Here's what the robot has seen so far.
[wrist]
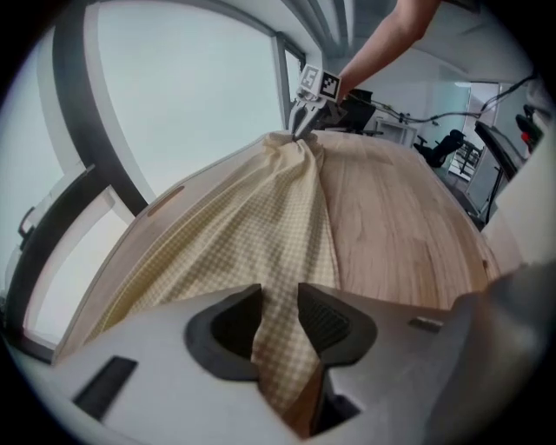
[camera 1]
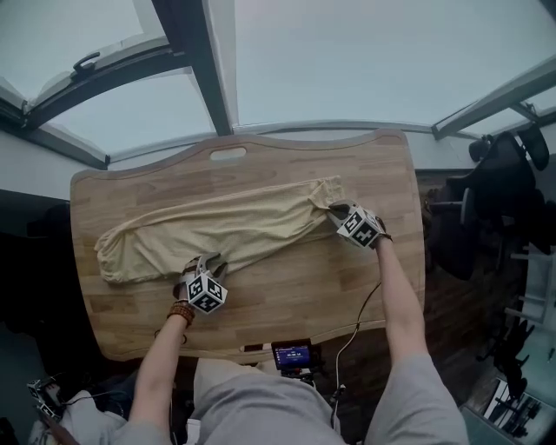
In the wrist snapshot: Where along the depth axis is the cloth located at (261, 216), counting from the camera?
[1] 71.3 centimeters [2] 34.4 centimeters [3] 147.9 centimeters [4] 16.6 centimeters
4
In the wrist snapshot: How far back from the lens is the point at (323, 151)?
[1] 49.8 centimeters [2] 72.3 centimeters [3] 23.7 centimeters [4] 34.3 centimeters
4
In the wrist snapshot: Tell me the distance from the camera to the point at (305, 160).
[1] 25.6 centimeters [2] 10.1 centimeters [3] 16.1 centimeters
1
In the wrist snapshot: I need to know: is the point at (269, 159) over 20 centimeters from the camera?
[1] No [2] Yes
2
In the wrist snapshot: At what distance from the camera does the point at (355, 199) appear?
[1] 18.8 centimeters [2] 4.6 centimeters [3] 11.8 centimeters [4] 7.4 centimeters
1
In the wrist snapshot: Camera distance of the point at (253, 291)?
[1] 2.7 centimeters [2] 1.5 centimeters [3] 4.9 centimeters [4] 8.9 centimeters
4
